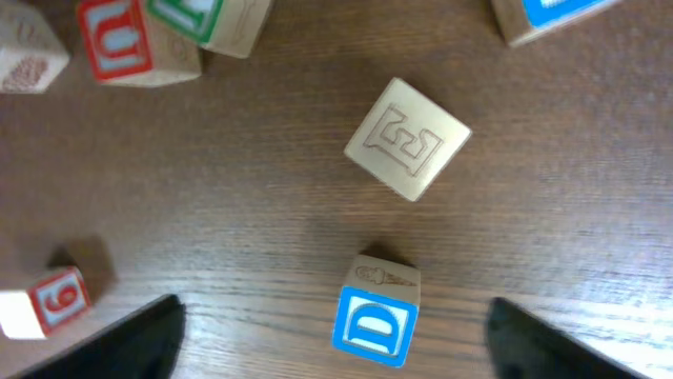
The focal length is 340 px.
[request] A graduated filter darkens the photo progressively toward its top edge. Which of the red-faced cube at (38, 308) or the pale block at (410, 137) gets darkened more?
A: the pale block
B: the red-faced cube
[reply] A: the pale block
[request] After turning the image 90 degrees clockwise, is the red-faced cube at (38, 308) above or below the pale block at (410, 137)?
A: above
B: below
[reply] A: above
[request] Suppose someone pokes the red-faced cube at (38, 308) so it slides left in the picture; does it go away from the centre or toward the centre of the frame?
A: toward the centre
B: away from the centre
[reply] B: away from the centre
